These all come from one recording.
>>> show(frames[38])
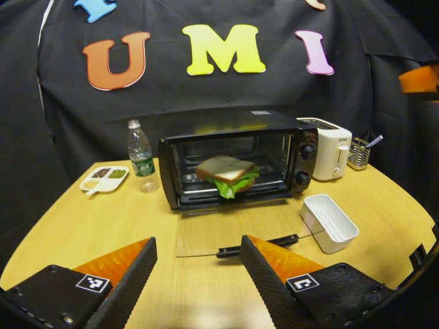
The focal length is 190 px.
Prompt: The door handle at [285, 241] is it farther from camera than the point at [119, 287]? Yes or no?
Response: Yes

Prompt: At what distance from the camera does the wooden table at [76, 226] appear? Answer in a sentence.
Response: It's 31.9 cm away.

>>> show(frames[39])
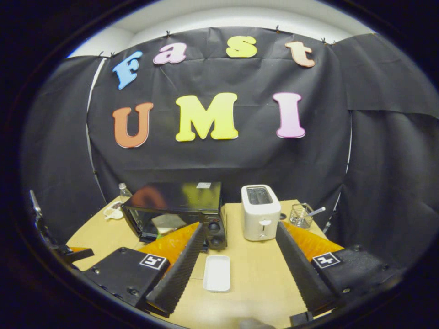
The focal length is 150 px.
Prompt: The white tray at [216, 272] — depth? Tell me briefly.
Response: Around 31.7 cm.

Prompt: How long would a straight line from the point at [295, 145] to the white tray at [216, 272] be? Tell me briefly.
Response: ~75.8 cm

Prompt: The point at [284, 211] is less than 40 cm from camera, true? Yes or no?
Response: No

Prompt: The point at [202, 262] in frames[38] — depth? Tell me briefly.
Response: Roughly 28.0 cm.

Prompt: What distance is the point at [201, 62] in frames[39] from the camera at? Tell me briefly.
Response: Depth: 66.1 cm.

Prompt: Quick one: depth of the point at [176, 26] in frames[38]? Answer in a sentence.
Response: It's about 53.4 cm away.

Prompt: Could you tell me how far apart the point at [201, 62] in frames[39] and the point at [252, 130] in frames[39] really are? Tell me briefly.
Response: Estimated: 57.5 cm.

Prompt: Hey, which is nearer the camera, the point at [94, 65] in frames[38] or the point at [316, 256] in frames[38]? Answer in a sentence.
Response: Pretty sure it's the point at [316, 256] in frames[38].

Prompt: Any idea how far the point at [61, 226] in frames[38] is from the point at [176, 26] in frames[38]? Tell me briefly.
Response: Roughly 89.1 cm.

